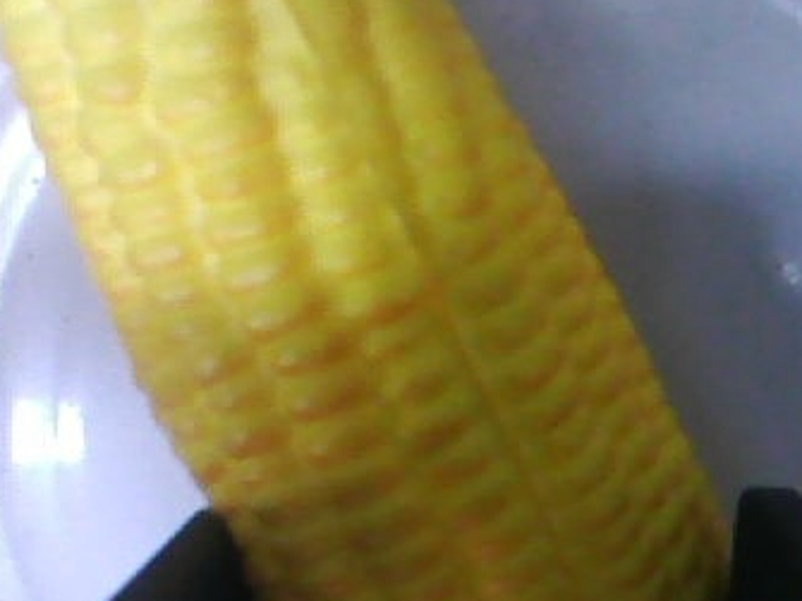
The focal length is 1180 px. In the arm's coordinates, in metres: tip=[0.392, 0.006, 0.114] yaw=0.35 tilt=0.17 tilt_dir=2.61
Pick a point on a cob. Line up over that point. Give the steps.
Cob: pixel (393, 367)
Spot straight below the gripper: (501, 573)
Error right in the image ≈ -0.008 m
Error up in the image ≈ 0.026 m
Image right, in the arm's axes = (cos(yaw), sin(yaw)) = (cos(0.35), sin(0.35)) = (0.939, 0.343)
Image up, in the arm's axes = (-sin(yaw), cos(yaw)) = (-0.343, 0.939)
Move = error right × image right + error up × image up = -0.008 × (0.939, 0.343) + 0.026 × (-0.343, 0.939) = (-0.016, 0.022) m
New position = tip + move = (0.392, 0.006) + (-0.016, 0.022) = (0.376, 0.028) m
Length of the move = √((-0.016)² + 0.022²) = 0.027 m
Lined up before moving (within 0.02 m)? 0.027 ≥ 0.02, so no
